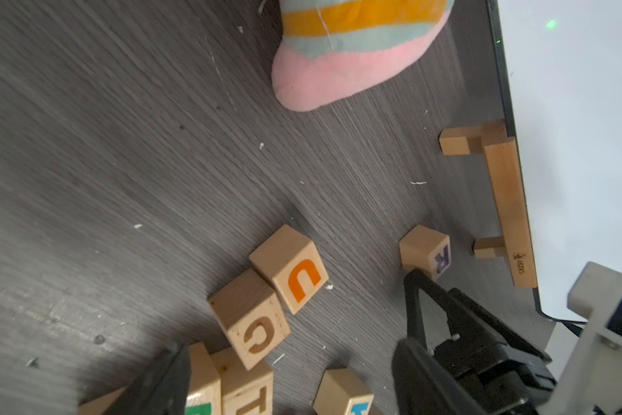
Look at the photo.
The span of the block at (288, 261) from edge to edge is 3.0 cm.
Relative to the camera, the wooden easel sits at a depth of 25.6 cm.
